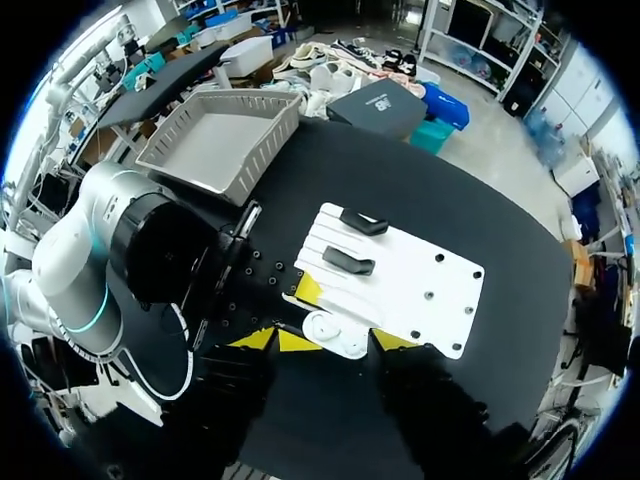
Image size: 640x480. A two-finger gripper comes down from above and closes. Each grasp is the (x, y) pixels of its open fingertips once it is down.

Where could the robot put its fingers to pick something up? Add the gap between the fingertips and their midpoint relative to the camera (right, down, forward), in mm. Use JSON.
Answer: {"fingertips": [[320, 252], [374, 275]], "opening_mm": 83, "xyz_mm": [32, 18, 292]}

